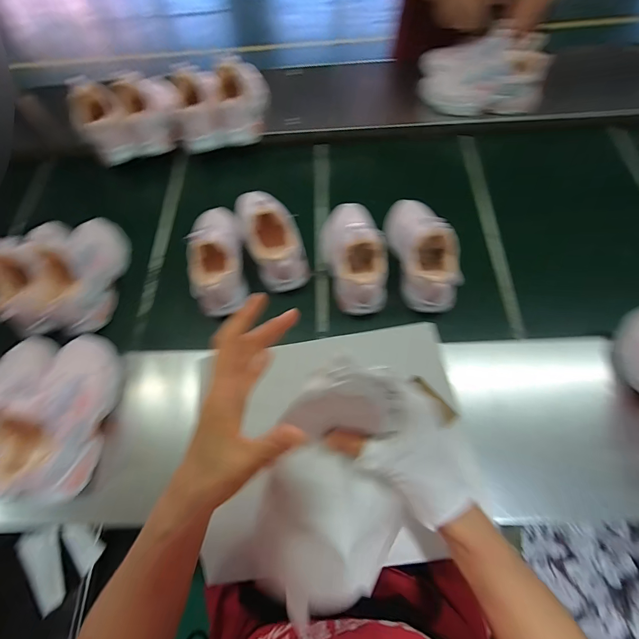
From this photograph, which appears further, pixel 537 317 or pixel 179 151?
pixel 537 317

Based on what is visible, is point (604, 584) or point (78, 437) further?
point (604, 584)

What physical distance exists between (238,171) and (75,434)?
0.73 m

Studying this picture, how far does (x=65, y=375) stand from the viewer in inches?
17.92

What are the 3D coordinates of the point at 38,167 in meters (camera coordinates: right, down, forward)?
(-0.597, -0.324, 0.718)

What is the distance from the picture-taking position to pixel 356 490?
0.26 m

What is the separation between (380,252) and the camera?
0.53m

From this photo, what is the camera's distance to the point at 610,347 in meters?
0.50

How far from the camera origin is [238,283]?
571 mm

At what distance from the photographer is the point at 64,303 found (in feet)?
1.71

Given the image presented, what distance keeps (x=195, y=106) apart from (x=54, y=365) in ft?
1.76

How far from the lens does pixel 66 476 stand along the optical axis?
42.4 cm

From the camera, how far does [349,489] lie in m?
0.26

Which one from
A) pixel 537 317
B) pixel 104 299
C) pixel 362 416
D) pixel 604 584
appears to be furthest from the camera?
pixel 537 317

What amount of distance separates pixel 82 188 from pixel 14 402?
0.51m

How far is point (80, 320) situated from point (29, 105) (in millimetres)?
477

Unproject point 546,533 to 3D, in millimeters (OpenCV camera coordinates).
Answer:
(487, 460, 725)

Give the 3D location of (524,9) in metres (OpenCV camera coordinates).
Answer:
(0.398, -0.601, 0.655)

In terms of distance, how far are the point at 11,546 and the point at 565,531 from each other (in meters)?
1.20

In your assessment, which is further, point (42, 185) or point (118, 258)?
point (42, 185)

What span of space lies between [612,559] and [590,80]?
1.29m

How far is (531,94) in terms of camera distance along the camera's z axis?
2.206 ft

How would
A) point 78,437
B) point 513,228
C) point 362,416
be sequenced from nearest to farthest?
point 362,416, point 78,437, point 513,228
